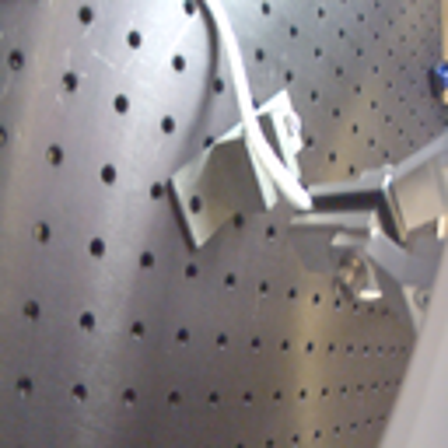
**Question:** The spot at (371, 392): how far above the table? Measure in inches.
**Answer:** 0.0

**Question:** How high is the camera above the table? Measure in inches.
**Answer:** 6.1

